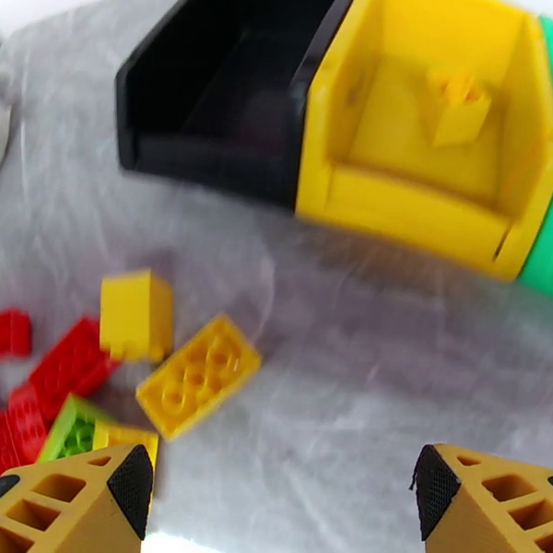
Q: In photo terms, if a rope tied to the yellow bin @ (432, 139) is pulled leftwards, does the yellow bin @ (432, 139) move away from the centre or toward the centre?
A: toward the centre
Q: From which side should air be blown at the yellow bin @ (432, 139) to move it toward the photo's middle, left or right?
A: right
